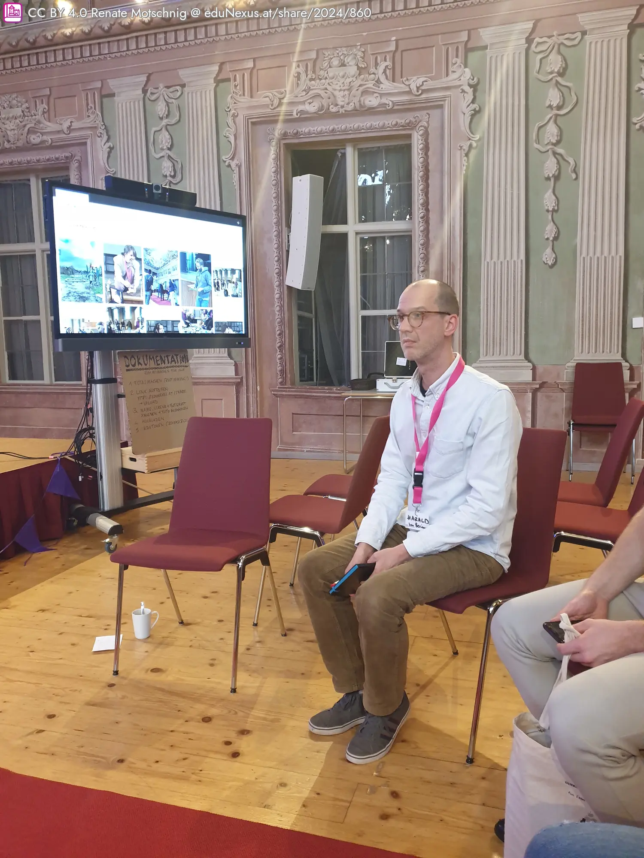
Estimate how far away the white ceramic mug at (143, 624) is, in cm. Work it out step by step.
Edge pixels: (142, 603), (142, 640)
Actual size ≈ 14.8 cm
Apparent size = 640 − 603 = 37 px
Focal length ≈ 670 px
Depth = focal length × actual size ÷ apparent size = 670 × 14.8 ÷ 37 = 268.0 cm
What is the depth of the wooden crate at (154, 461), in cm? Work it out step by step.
Edge pixels: (121, 459), (179, 461)
Actual size ≈ 35.8 cm
Apparent size = √((179 − 121)² + (461 − 459)²) = 58 px
Depth = focal length × actual size ÷ apparent size = 670 × 35.8 ÷ 58 = 413.6 cm
